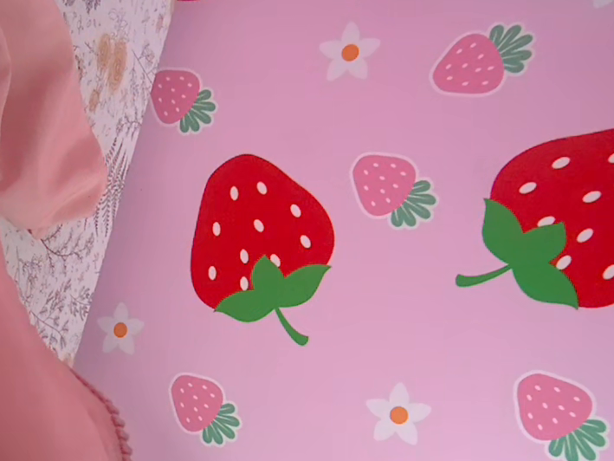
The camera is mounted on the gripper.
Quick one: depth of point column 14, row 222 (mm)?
approx. 415 mm
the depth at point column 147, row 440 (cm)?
approx. 68.6 cm
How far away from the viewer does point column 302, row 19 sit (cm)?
approx. 80.2 cm
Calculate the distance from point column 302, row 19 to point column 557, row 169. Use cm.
approx. 31.6 cm
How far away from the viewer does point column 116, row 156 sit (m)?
approx. 0.636 m
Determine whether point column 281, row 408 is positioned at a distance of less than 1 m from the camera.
yes
